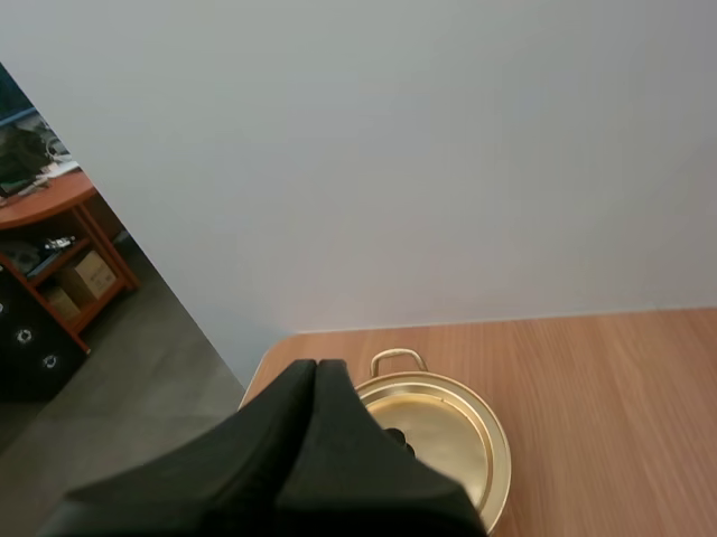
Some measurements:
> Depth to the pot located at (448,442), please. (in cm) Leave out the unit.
34.6
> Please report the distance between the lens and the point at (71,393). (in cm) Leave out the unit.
184.3
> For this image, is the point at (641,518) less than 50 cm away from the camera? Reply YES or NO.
YES.
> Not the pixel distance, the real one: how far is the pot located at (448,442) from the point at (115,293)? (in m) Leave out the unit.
2.344
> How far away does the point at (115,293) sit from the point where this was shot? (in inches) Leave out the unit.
88.6
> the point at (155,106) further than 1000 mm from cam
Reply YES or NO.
NO.
